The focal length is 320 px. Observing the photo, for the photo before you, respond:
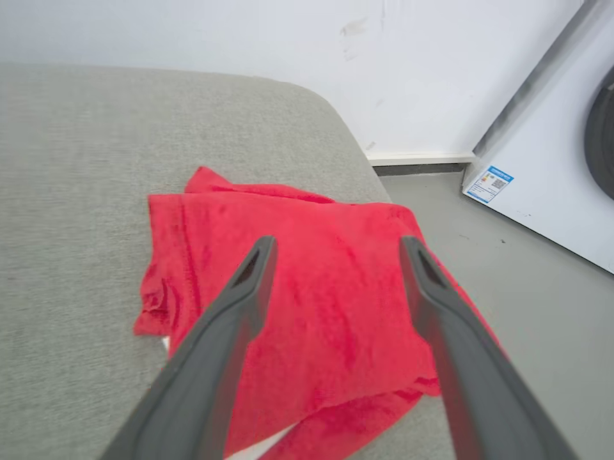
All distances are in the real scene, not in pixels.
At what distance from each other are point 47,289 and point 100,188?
7.8cm

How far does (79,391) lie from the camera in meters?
0.159

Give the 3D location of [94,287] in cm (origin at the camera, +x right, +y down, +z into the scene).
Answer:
(-12.1, 3.3, 18.8)

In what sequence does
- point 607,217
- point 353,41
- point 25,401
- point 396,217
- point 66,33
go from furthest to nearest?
point 607,217, point 353,41, point 66,33, point 396,217, point 25,401

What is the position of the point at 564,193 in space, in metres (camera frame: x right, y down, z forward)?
(0.655, -0.094, 0.735)

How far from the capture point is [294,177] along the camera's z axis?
0.287 m

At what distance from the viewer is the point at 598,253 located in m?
0.778

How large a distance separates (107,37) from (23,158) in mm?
324

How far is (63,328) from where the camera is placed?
0.173 metres

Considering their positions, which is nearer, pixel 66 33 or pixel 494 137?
pixel 66 33

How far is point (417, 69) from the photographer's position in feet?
2.015

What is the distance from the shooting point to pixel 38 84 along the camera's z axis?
29.7 centimetres

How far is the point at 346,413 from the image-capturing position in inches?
6.67

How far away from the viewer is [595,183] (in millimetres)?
675

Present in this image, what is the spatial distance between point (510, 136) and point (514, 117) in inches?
1.91

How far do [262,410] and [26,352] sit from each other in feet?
0.398

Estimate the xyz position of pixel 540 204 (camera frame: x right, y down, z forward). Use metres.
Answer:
(0.612, -0.067, 0.766)

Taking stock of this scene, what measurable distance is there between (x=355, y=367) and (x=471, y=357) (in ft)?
0.399

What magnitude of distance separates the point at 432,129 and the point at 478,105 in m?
0.122

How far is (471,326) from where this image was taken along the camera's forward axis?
69mm

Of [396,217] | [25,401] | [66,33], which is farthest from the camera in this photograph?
[66,33]

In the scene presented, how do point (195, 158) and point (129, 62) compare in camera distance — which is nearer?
point (195, 158)

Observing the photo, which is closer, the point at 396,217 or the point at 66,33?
the point at 396,217
